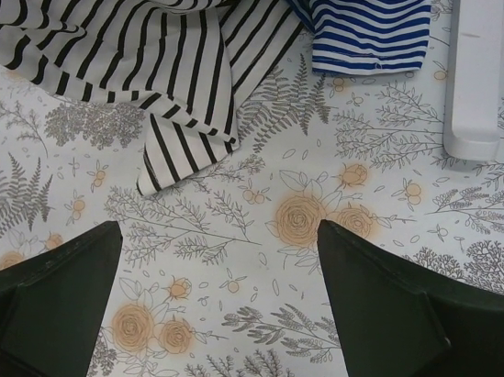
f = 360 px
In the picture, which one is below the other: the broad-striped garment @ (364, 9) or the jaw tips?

the jaw tips

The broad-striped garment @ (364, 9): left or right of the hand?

right

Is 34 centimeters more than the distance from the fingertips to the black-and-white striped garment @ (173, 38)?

yes

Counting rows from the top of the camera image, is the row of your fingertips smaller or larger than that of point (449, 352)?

smaller

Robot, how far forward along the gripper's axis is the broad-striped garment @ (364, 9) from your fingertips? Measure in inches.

around 8.6 inches

